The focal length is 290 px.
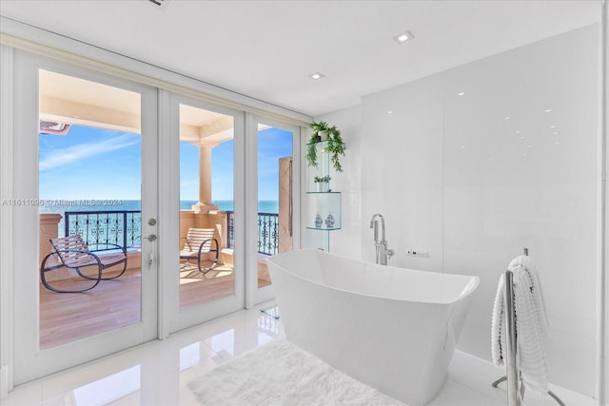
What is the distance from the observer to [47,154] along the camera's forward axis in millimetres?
2146

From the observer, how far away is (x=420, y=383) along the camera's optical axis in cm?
175

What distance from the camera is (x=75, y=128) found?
2287 mm

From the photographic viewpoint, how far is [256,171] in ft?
11.4

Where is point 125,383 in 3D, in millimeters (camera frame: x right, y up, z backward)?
(-1268, -1278, -2020)

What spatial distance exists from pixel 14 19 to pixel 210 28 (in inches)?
50.0

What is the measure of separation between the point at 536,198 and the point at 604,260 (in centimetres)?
54

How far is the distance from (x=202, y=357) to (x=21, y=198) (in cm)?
177

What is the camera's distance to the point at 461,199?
2475mm

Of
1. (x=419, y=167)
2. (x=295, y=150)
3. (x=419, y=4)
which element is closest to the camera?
(x=419, y=4)

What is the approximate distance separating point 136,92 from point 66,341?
6.91 feet

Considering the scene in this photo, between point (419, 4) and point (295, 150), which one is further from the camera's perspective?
point (295, 150)

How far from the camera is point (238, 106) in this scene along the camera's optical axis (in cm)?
316

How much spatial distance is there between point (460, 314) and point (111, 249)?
2.76m

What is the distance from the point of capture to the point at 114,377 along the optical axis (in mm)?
2080

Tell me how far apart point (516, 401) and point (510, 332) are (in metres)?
0.24

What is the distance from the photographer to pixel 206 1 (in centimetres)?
171

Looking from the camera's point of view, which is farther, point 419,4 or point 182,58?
point 182,58

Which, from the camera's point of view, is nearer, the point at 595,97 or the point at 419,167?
the point at 595,97

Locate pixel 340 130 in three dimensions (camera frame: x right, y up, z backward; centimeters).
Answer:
(47, 94, -373)

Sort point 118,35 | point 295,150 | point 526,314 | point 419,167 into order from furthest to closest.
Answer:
point 295,150
point 419,167
point 118,35
point 526,314

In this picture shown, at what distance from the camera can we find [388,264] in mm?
2959

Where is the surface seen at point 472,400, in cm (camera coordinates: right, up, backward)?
(110, -130, -187)
